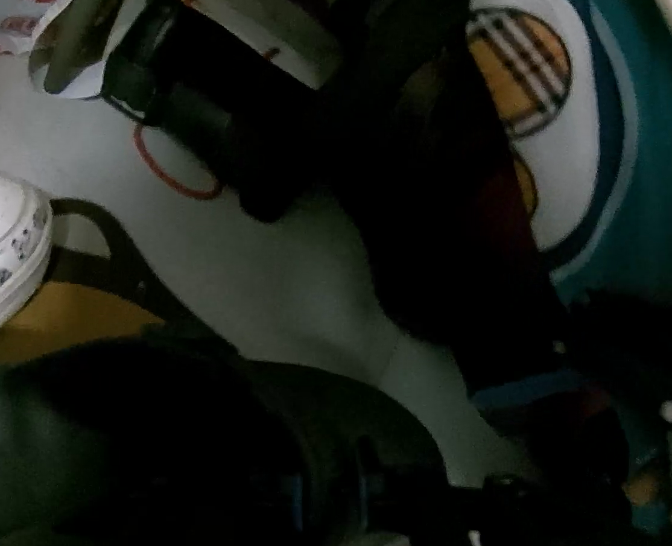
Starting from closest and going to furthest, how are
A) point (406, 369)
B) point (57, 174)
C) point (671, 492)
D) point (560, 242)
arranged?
point (671, 492)
point (560, 242)
point (57, 174)
point (406, 369)

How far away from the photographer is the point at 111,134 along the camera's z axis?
1.048 feet

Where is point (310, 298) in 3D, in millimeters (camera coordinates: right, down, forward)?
(-20, 20, 350)

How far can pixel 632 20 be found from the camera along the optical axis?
106 mm

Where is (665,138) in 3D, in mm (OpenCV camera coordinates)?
(114, -52, 120)

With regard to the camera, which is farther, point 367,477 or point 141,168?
point 141,168

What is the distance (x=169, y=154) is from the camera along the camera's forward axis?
344 millimetres

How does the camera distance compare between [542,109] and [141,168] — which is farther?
[141,168]

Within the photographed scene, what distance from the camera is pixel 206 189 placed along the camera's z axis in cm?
34.8

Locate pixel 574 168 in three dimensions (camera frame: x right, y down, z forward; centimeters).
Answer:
(8.1, -3.8, 13.5)

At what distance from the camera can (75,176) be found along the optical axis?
0.275 meters

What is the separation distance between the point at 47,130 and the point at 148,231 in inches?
4.98

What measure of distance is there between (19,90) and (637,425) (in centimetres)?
45.7

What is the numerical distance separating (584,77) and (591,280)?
0.088m

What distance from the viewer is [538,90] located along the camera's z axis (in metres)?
0.124

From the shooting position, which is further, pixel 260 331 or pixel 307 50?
pixel 307 50

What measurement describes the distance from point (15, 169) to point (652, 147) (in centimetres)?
35.0

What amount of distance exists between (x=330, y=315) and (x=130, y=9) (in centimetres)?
32.3

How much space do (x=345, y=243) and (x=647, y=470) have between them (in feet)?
1.097

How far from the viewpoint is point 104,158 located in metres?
0.300

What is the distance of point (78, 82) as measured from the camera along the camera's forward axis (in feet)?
1.038

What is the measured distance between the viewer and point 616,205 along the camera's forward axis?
143mm

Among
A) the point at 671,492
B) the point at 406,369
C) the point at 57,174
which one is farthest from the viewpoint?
the point at 406,369
